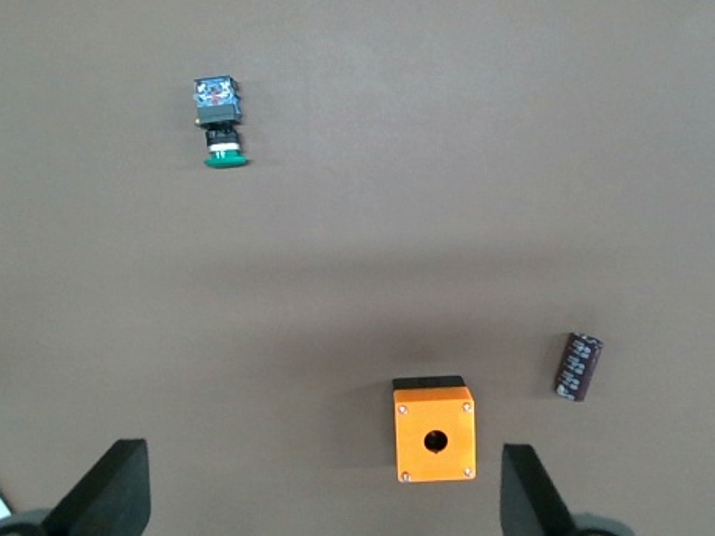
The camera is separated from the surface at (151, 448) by 24.7 inches.
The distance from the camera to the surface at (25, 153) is 22.6 inches.
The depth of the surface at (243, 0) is 21.4 inches.
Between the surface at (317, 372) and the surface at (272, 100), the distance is 10.6 inches.
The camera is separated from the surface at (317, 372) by 24.0 inches.
